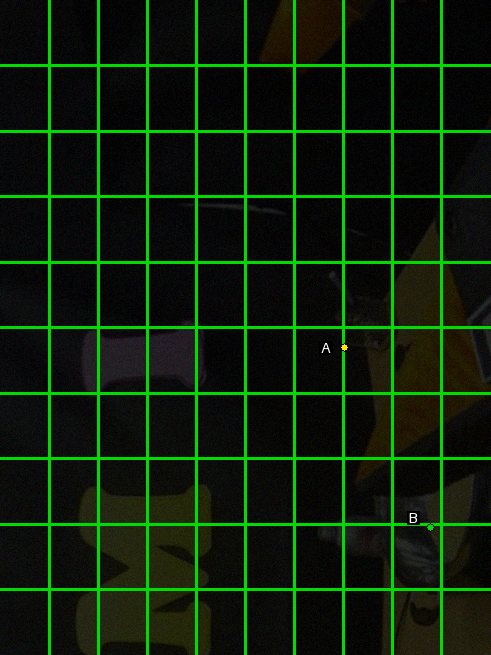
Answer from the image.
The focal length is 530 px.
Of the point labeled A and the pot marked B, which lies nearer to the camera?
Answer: The nearer one is the pot marked B.
